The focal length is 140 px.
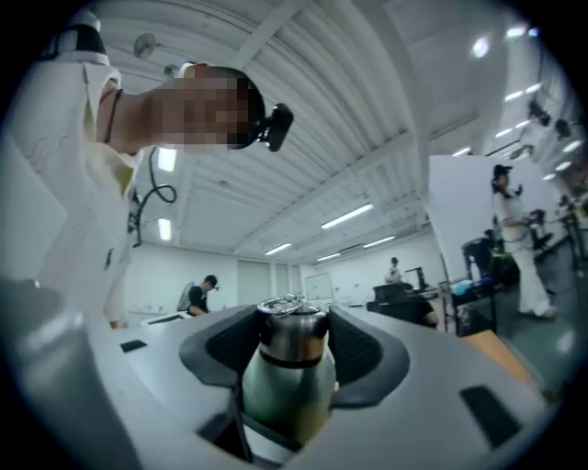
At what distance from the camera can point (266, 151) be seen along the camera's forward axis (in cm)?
162.1

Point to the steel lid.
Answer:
(292,331)

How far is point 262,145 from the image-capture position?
59.20 inches

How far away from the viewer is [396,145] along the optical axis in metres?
1.422

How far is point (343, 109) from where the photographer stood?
1151mm

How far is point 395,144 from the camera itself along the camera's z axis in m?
1.427

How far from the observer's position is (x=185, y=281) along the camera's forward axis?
3.301 meters

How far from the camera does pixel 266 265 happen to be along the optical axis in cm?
505.0
